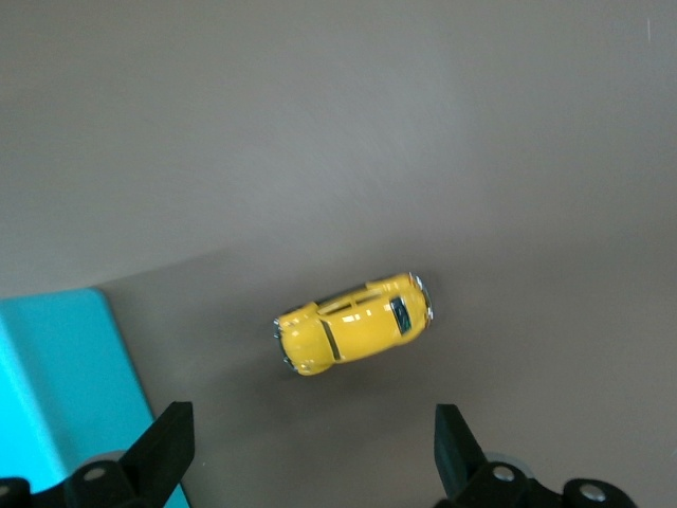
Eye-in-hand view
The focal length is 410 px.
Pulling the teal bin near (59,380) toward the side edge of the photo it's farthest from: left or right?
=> Right.
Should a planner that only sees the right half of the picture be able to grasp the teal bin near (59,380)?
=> No.
